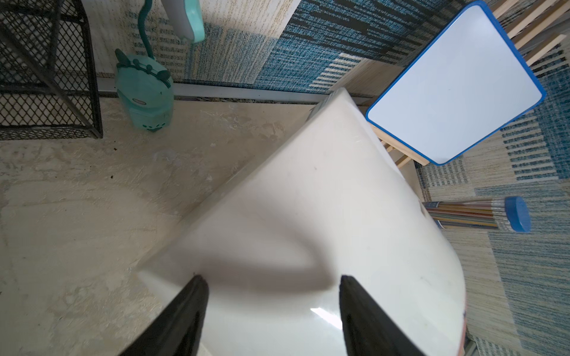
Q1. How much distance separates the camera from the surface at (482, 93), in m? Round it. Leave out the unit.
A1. 0.38

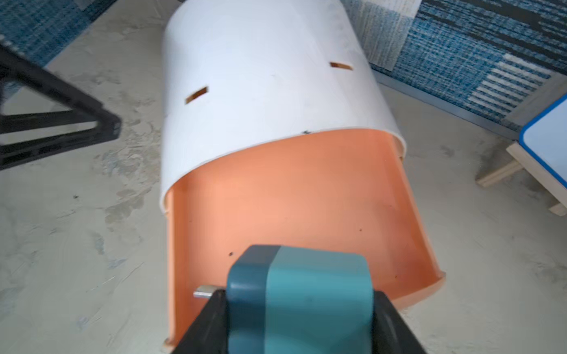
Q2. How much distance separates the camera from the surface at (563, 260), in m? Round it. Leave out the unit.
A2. 0.38

